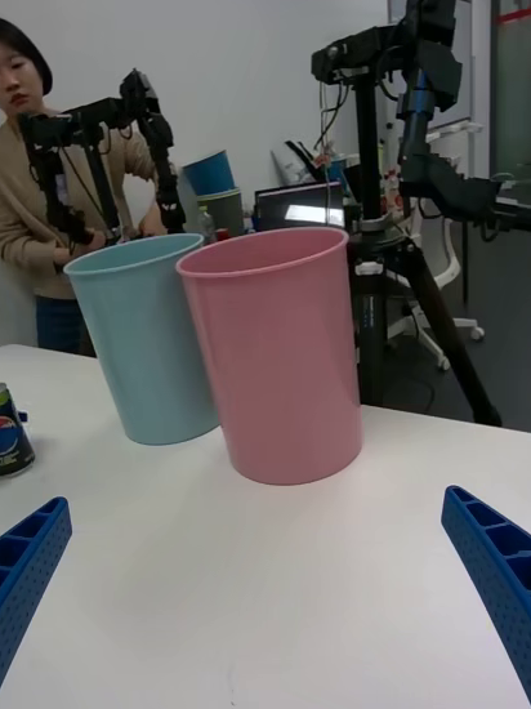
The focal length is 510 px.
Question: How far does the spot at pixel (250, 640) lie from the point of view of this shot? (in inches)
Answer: Close to 13.7 in.

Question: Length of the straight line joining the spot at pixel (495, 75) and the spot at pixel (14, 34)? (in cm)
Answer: It comes to 484.7 cm.

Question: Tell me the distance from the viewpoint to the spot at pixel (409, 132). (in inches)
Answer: Roughly 27.7 in from the viewpoint.

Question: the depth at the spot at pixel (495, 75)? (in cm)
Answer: Estimated at 478.5 cm.

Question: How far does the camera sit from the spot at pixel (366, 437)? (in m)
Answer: I'd estimate 0.552 m.

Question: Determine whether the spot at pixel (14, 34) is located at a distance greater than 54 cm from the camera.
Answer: Yep

